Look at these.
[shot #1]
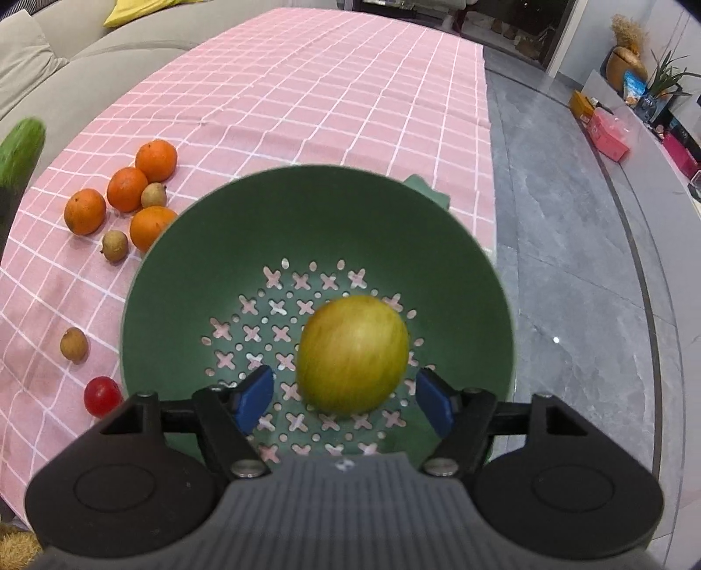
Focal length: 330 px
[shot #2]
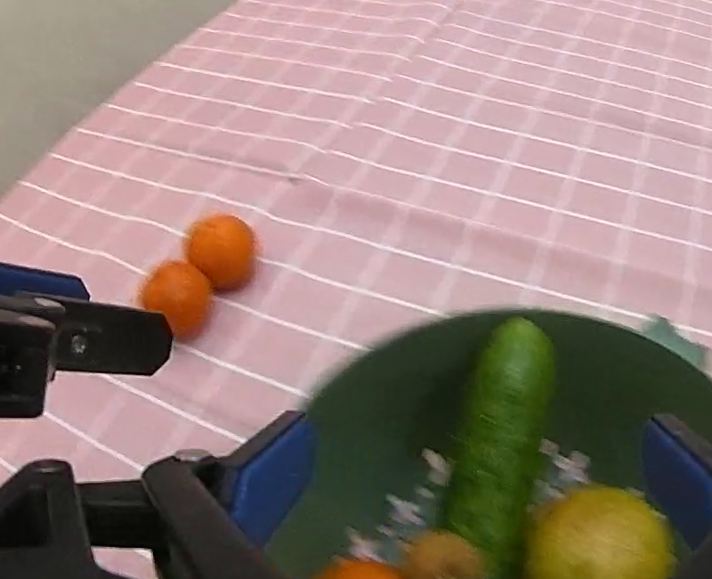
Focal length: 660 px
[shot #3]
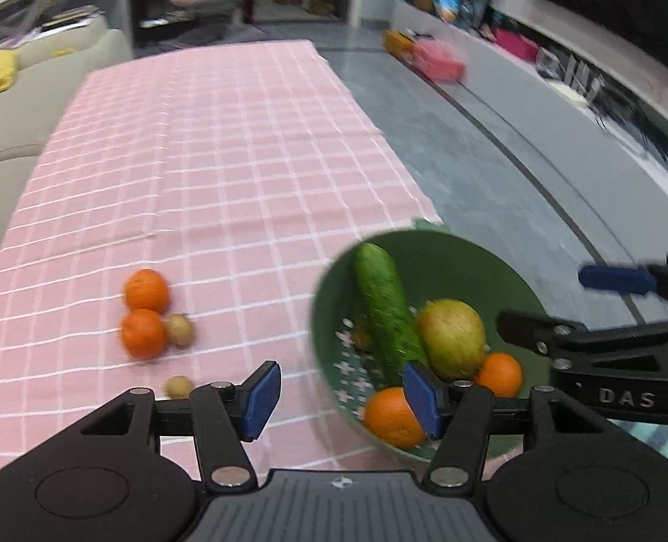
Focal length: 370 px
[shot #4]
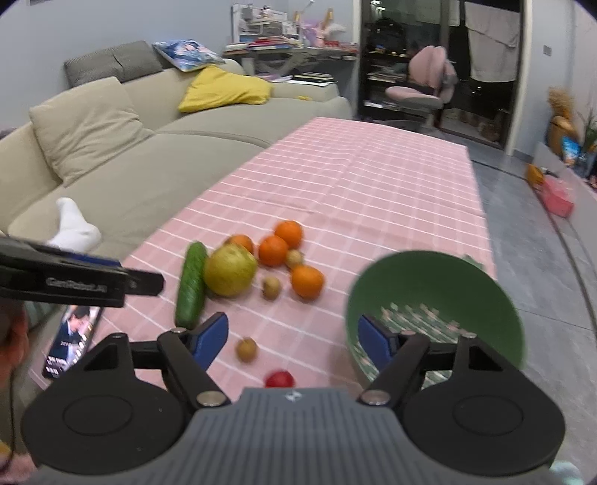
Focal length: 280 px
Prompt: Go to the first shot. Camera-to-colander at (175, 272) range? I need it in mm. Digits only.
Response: 168

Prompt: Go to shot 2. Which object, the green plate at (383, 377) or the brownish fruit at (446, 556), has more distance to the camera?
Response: green plate

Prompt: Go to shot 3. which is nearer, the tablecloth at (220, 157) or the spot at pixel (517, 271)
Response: tablecloth at (220, 157)

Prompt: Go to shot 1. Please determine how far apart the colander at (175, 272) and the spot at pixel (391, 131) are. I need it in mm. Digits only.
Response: 294

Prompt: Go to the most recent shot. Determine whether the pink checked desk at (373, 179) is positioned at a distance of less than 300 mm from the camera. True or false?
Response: false

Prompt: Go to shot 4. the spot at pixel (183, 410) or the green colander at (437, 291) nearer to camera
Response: spot at pixel (183, 410)

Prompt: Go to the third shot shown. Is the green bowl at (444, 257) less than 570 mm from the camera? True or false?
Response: true

